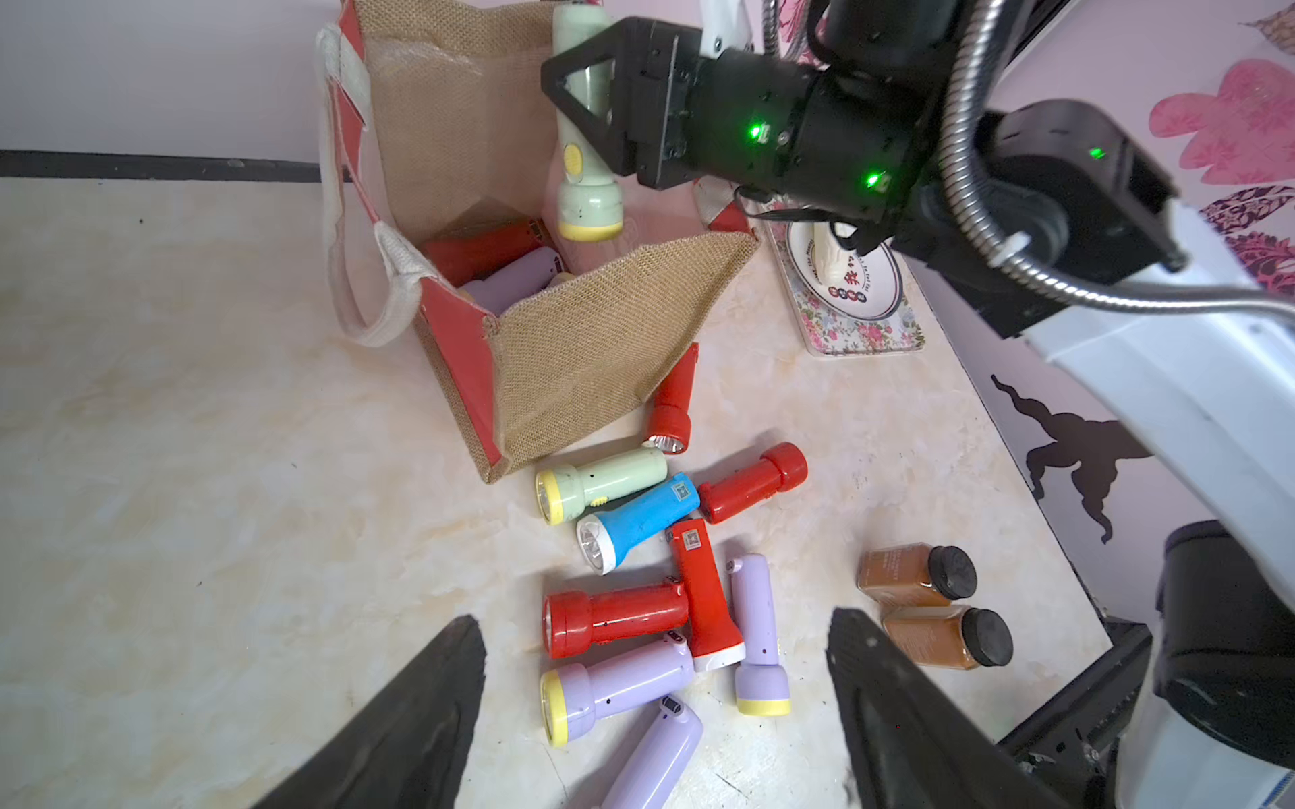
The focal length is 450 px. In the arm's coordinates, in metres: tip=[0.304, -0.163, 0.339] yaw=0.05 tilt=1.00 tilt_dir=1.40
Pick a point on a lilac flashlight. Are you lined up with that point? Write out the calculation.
Lilac flashlight: pixel (762, 686)
Going straight down, the gripper lands at: (529, 645)
Offset right in the image ≈ 0.193 m
Offset up in the image ≈ -0.030 m
Image right, in the arm's axes = (cos(yaw), sin(yaw)) = (cos(0.05), sin(0.05)) = (0.999, 0.050)
Image up, in the arm's axes = (-sin(yaw), cos(yaw)) = (-0.050, 0.999)
Move = offset right * image right + offset up * image up = 0.193 * (0.999, 0.050) + (-0.030) * (-0.050, 0.999) = (0.194, -0.020) m
Target = tip + move = (0.304, -0.163) + (0.194, -0.020) = (0.498, -0.183) m
Distance to move = sqrt(0.194^2 + (-0.020)^2) = 0.195 m
Lined up (within 0.02 m)? 0.195 >= 0.02, so no
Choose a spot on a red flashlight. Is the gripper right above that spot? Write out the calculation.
Red flashlight: pixel (780, 470)
Going straight down, the gripper lands at: (529, 645)
Offset right in the image ≈ 0.234 m
Offset up in the image ≈ 0.151 m
Image right, in the arm's axes = (cos(yaw), sin(yaw)) = (cos(0.05), sin(0.05)) = (0.999, 0.050)
Image up, in the arm's axes = (-sin(yaw), cos(yaw)) = (-0.050, 0.999)
Move = offset right * image right + offset up * image up = 0.234 * (0.999, 0.050) + 0.151 * (-0.050, 0.999) = (0.226, 0.163) m
Target = tip + move = (0.304, -0.163) + (0.226, 0.163) = (0.530, 0.000) m
Distance to move = sqrt(0.226^2 + 0.163^2) = 0.279 m
Lined up (within 0.02 m)? 0.279 >= 0.02, so no
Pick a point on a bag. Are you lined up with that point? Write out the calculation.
Bag: pixel (429, 69)
Going straight down, the gripper lands at: (529, 645)
Offset right in the image ≈ -0.124 m
Offset up in the image ≈ 0.331 m
Image right, in the arm's axes = (cos(yaw), sin(yaw)) = (cos(0.05), sin(0.05)) = (0.999, 0.050)
Image up, in the arm's axes = (-sin(yaw), cos(yaw)) = (-0.050, 0.999)
Move = offset right * image right + offset up * image up = -0.124 * (0.999, 0.050) + 0.331 * (-0.050, 0.999) = (-0.140, 0.324) m
Target = tip + move = (0.304, -0.163) + (-0.140, 0.324) = (0.164, 0.161) m
Distance to move = sqrt((-0.140)^2 + 0.324^2) = 0.353 m
Lined up (within 0.02 m)? 0.353 >= 0.02, so no
